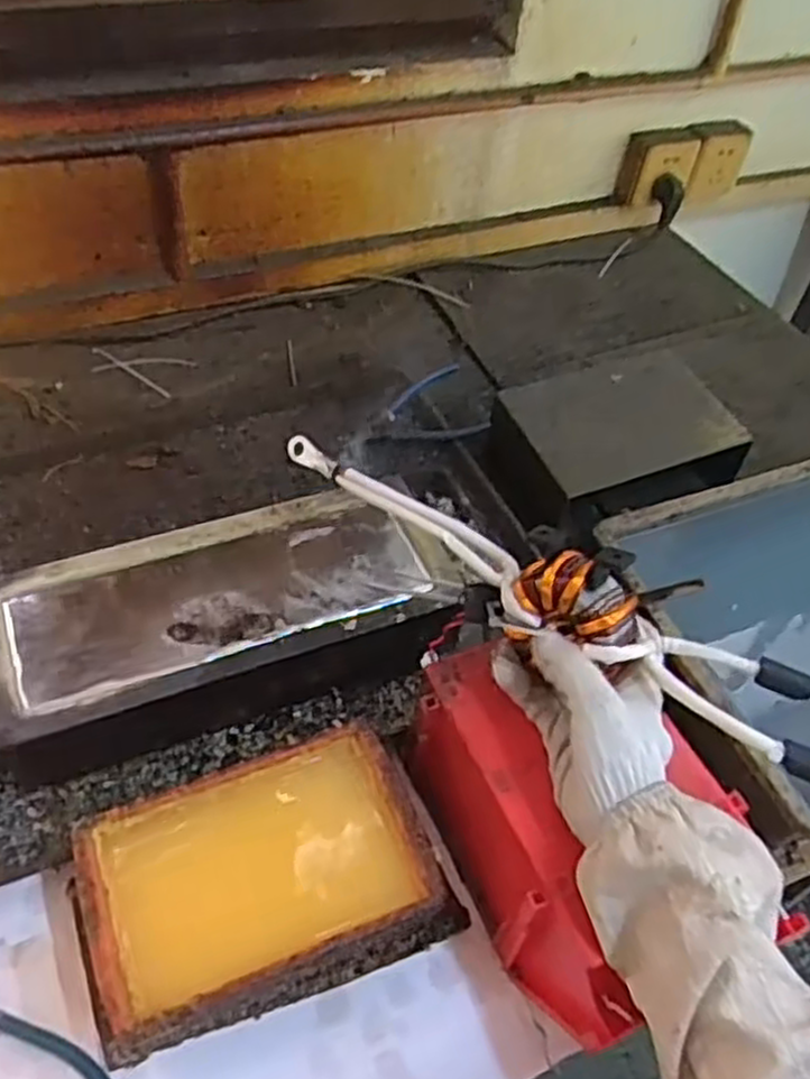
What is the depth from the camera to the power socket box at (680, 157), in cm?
115.2
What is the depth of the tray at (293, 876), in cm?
55.1
